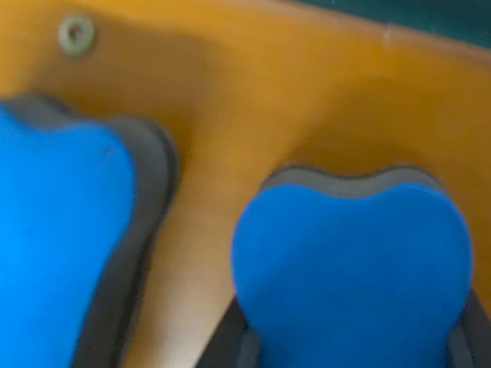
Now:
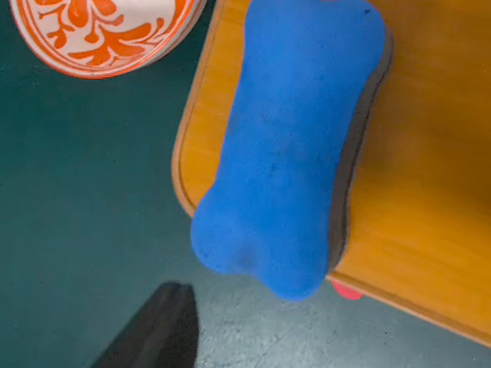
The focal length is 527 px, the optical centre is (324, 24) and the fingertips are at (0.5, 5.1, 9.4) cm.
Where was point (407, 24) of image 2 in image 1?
[196, 131]
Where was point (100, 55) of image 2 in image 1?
out of view
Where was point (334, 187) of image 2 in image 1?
out of view
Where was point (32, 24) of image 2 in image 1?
out of view
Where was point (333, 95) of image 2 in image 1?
[53, 289]
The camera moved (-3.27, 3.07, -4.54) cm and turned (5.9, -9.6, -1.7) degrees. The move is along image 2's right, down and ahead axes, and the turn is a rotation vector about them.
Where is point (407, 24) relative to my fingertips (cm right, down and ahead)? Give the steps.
Match in image 1: (196, 131)
Lens distortion: small
With the camera's turn undone = (196, 131) rotated by (-5.9, 9.6, 1.7) degrees = (281, 183)
Parallax in y = 183 − 24 = 159 px
Pixels from centre = 183 − 24 = 159 px
Depth = (focal length × move down − pixels from centre × move ahead) ÷ parallax = (527 × 3.07 − 159 × (-4.54)) ÷ 159 = (1617.89 − (-721.86)) ÷ 159 = 2339.75 ÷ 159 = 14.7 cm
Right of the camera = (x − centre x) × depth ÷ focal length = (407 − 324) × 14.7 ÷ 527 = 2.3 cm
Down from the camera = (y − centre y) × depth ÷ focal length = (24 − 24) × 14.7 ÷ 527 = 0.0 cm
Offset = (right, down, depth) − fingertips = (2.3, 0.0, 14.7) − (0.5, 5.1, 9.4) = (1.8, -5.1, 5.3) cm
Between the fingers? no
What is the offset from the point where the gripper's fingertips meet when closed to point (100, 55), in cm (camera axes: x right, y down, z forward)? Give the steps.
Match in image 1: out of view, so can't triangulate
Depth ≈ 28.1 cm
Right of the camera = (x − centre x) × depth ÷ focal length = (100 − 324) × 28.1 ÷ 527 = -11.9 cm
Down from the camera = (y − centre y) × depth ÷ focal length = (55 − 24) × 28.1 ÷ 527 = 1.7 cm
Offset = (right, down, depth) − fingertips = (-11.9, 1.7, 28.1) − (0.5, 5.1, 9.4) = (-12.4, -3.4, 18.7) cm
Between the fingers? no
